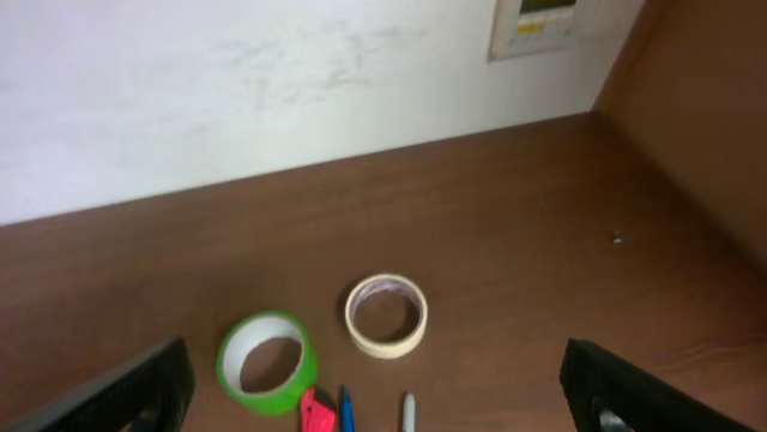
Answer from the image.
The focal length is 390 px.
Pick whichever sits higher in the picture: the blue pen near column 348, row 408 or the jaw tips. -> The jaw tips.
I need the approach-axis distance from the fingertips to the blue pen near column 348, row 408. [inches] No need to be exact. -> 8
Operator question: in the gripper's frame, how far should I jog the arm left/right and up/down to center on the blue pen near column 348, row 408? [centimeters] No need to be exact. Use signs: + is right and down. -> [-3, 26]
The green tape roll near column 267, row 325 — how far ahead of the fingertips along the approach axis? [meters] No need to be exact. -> 0.26
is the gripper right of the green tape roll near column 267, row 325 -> Yep.
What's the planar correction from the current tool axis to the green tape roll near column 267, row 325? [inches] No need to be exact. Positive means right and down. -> [-5, 8]
